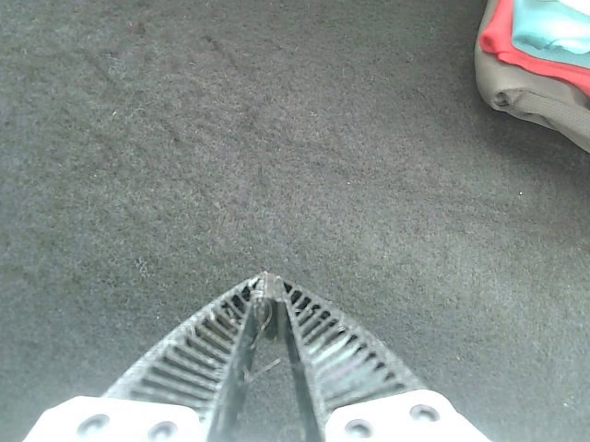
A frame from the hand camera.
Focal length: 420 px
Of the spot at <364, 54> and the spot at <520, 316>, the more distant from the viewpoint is the spot at <364, 54>.
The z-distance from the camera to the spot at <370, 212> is 19.5 centimetres.
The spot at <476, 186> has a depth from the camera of 20.7 centimetres.
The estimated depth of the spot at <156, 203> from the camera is 18.6 centimetres.
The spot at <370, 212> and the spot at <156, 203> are 9.7 centimetres apart.
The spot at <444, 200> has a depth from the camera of 20.2 centimetres.
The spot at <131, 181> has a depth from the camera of 19.0 centimetres.
